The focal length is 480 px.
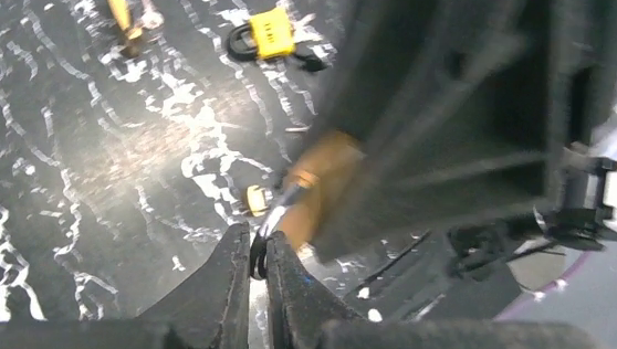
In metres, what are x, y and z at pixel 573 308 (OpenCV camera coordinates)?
(0.331, 0.169, 0.623)

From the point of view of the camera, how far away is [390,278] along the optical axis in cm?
53.9

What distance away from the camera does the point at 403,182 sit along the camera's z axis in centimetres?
15.9

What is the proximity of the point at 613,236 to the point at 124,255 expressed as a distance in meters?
0.463

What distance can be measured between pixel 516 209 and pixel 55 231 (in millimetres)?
397

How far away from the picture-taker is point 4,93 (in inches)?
16.53

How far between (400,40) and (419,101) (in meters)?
0.026

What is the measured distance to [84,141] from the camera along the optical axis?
44.0 cm

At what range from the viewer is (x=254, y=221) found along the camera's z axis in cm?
49.1

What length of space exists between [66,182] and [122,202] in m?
0.054

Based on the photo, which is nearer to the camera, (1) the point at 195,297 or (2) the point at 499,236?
(1) the point at 195,297

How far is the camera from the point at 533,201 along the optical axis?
16.6cm

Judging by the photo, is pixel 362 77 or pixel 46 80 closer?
pixel 362 77

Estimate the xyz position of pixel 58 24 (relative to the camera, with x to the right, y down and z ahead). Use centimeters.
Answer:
(-24.4, -14.6, 44.5)

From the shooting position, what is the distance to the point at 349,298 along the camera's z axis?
1.704 ft

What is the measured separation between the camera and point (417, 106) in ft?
0.463

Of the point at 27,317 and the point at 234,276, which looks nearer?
the point at 234,276
